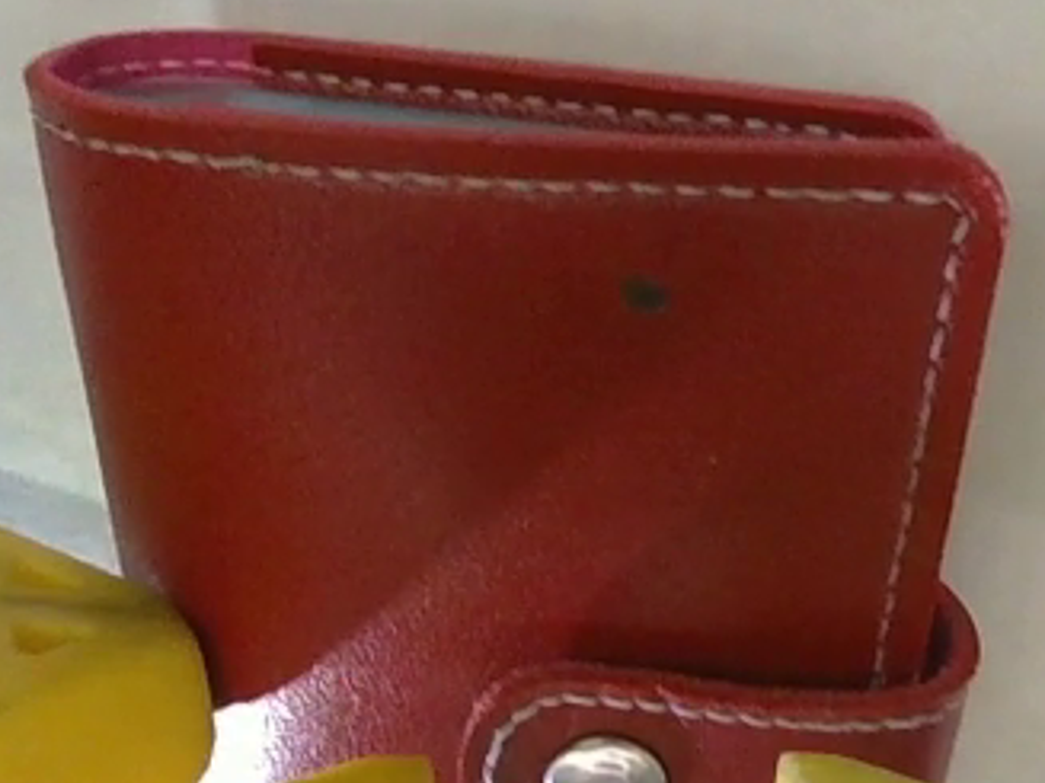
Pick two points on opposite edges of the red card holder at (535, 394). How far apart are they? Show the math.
Physical size: about 7.4 cm
Edges: (114, 522), (959, 606)
Size in the image = sqrt((959 - 114)^2 + (606 - 522)^2) = 849 px
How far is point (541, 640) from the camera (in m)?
0.103
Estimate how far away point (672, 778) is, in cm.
10.4
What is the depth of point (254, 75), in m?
0.104
